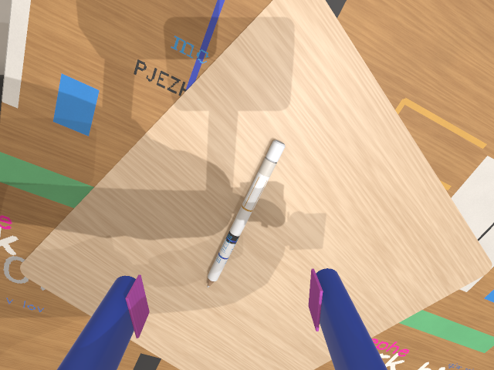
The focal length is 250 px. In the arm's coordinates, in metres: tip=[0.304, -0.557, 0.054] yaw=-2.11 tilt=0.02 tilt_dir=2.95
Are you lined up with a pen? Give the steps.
Pen: pixel (246, 209)
Spot straight below the gripper: (231, 222)
Gap right in the image ≈ 0.010 m
Gap up in the image ≈ 0.014 m
Image right, in the arm's axes = (cos(yaw), sin(yaw)) = (cos(-2.11), sin(-2.11)) = (-0.513, -0.858)
Image up, in the arm's axes = (-sin(yaw), cos(yaw)) = (0.858, -0.513)
Move = gap right × image right + gap up × image up = 0.010 × (-0.513, -0.858) + 0.014 × (0.858, -0.513) = (0.007, -0.016) m
New position = tip + move = (0.304, -0.557) + (0.007, -0.016) = (0.311, -0.573) m
Length of the move = √(0.007² + (-0.016)²) = 0.017 m
Lined up (within 0.02 m)? 0.017 < 0.02, so yes
